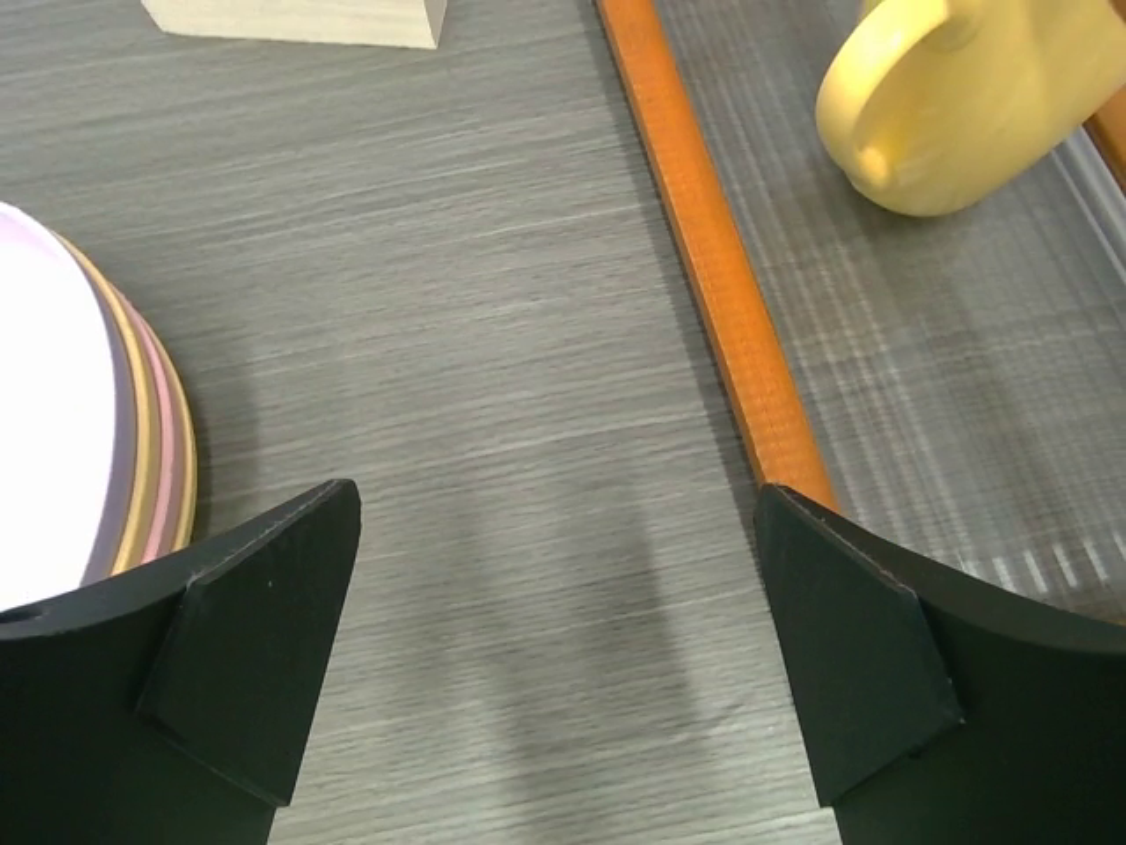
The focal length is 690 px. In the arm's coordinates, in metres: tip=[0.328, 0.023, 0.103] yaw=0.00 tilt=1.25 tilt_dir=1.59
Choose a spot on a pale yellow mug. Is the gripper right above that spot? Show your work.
Pale yellow mug: at (959, 106)
Spot straight below the gripper: (570, 570)
Offset right in the picture ≈ 0.110 m
Offset up in the picture ≈ 0.111 m
Picture right, in the arm's axes = (cos(yaw), sin(yaw)) = (cos(0.00), sin(0.00)) = (1.000, 0.000)
Picture up, in the arm's axes = (-sin(yaw), cos(yaw)) = (0.000, 1.000)
Move = offset right · picture right + offset up · picture up = 0.110 · (1.000, 0.000) + 0.111 · (0.000, 1.000) = (0.110, 0.111) m
New position = tip + move = (0.328, 0.023) + (0.110, 0.111) = (0.438, 0.134) m
Length of the move = √(0.110² + 0.111²) = 0.156 m
Lined up (within 0.02 m)? 0.156 ≥ 0.02, so no
